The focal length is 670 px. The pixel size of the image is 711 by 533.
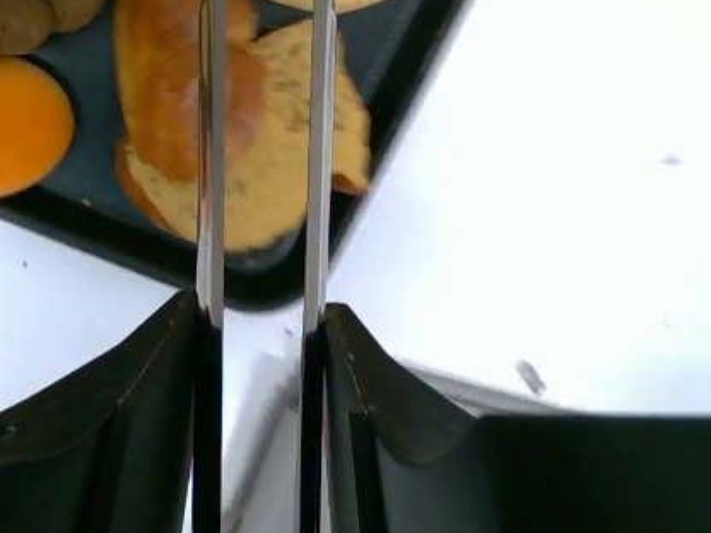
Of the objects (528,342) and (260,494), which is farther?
(528,342)

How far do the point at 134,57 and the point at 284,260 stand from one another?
0.434 ft

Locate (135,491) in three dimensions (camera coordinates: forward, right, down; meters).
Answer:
(0.078, -0.026, 0.027)

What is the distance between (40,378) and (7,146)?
127 mm

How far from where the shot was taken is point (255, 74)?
10.96 inches

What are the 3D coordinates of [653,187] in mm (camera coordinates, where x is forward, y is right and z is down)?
(449, 191, -52)

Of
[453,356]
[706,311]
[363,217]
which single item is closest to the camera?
[363,217]

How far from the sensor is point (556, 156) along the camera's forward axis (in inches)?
16.05

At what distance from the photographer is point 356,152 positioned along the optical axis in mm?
320

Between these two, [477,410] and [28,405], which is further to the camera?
[477,410]

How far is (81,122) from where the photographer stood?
0.286m

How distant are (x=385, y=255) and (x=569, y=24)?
0.546 feet

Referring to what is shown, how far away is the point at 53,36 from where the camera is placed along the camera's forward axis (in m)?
0.271

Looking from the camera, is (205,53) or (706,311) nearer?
(205,53)

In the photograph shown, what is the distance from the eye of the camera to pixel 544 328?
0.447 m

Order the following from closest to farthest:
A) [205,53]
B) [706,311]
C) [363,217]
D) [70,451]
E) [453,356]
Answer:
[70,451] → [205,53] → [363,217] → [453,356] → [706,311]

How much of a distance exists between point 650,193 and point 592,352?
112mm

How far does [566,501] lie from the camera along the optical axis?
3.3 centimetres

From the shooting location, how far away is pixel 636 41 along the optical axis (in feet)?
1.334

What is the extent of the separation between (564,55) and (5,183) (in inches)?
11.96

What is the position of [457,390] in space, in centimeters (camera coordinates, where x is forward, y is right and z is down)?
(42.5, 6.1, 7.6)

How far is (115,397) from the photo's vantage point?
3.40 inches

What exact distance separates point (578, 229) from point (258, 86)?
24.1cm
